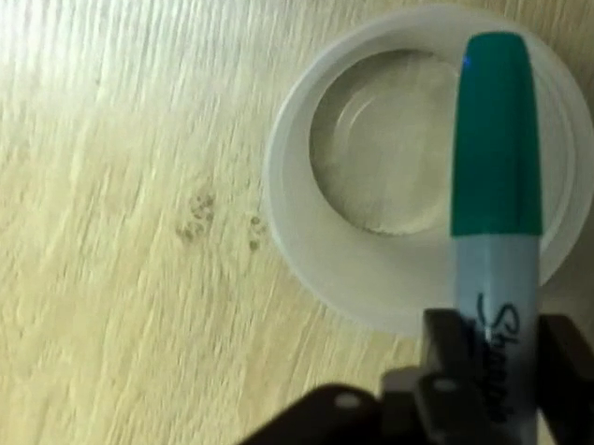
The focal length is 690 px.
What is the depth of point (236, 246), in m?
0.318
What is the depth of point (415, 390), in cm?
12.7
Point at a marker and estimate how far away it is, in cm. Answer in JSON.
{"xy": [494, 170], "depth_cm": 16.2}
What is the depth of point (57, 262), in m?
0.314
